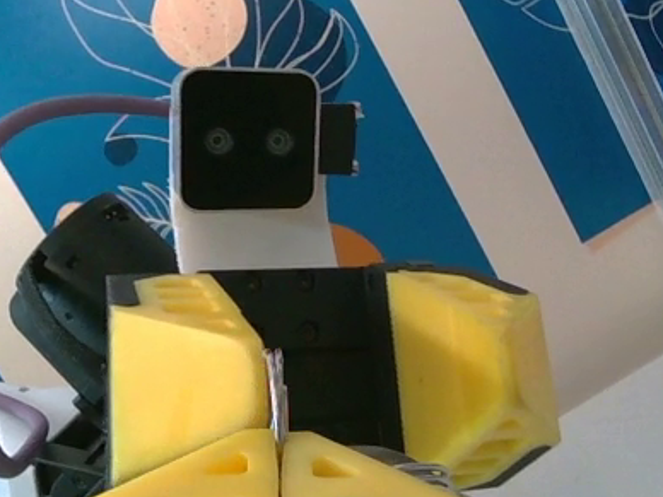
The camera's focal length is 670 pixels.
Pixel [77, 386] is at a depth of 28.0 cm.
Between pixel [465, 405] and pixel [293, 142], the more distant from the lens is pixel [293, 142].
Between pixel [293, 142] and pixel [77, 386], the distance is 15.5 cm.
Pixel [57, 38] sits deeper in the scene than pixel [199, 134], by 48.5 cm.
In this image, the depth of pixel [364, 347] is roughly 19.6 cm.
